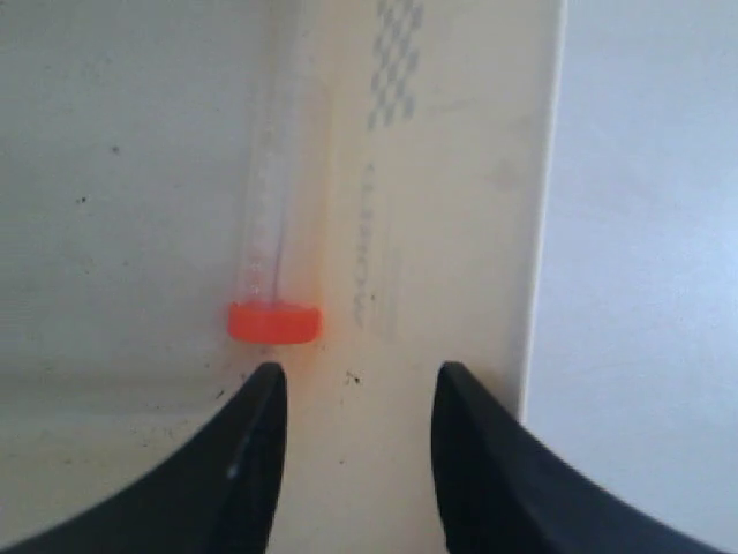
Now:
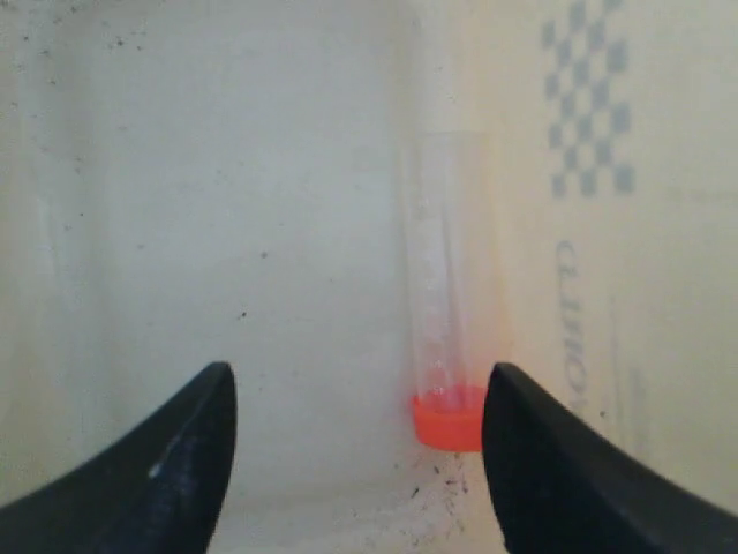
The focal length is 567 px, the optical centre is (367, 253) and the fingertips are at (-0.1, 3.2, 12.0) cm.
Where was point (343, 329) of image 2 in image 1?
[179, 230]
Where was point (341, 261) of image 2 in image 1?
[188, 169]
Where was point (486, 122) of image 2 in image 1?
[332, 76]
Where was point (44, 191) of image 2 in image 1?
out of view
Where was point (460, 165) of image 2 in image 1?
[307, 108]
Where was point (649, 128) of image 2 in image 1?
[428, 67]
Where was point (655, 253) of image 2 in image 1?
[420, 163]
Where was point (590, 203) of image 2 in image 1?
[388, 130]
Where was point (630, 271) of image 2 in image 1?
[405, 181]
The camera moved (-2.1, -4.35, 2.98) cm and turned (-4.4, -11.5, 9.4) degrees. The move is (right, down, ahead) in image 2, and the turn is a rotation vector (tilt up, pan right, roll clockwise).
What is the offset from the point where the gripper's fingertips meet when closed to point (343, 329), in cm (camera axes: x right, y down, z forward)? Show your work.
In image 1: (179, 230)
Lens distortion: small
Corrected for the turn = (179, 230) rotated by (4.4, 11.5, -9.4) degrees = (293, 209)
Disparity in y = 209 - 329 = -120 px
Pixels from centre = 209 - 253 = -44 px
Depth = (focal length * move down - pixels from centre * move ahead) / disparity = (567 * (-4.35) - (-44) * 2.98) / (-120) = (-2466.45 - (-131.12)) / (-120) = -2335.33 / (-120) = 19.5 cm
Right of the camera = (x - centre x) * depth / focal length = (343 - 367) * 19.5 / 567 = -0.8 cm
Down from the camera = (y - centre y) * depth / focal length = (329 - 253) * 19.5 / 567 = 2.6 cm
Offset = (right, down, depth) - fingertips = (-0.8, 2.6, 19.5) - (-0.1, 3.2, 12.0) = (-0.7, -0.6, 7.5) cm
Between the fingers? no
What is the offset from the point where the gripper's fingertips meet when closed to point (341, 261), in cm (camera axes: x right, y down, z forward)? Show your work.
In image 1: (188, 169)
Lens distortion: small
Corrected for the turn = (188, 169) rotated by (4.4, 11.5, -9.4) degrees = (291, 149)
Disparity in y = 149 - 261 = -112 px
Pixels from centre = 149 - 253 = -104 px
Depth = (focal length * move down - pixels from centre * move ahead) / disparity = (567 * (-4.35) - (-104) * 2.98) / (-112) = (-2466.45 - (-309.92)) / (-112) = -2156.53 / (-112) = 19.3 cm
Right of the camera = (x - centre x) * depth / focal length = (341 - 367) * 19.3 / 567 = -0.9 cm
Down from the camera = (y - centre y) * depth / focal length = (261 - 253) * 19.3 / 567 = 0.3 cm
Offset = (right, down, depth) - fingertips = (-0.9, 0.3, 19.3) - (-0.1, 3.2, 12.0) = (-0.8, -2.9, 7.3) cm
Between the fingers? no
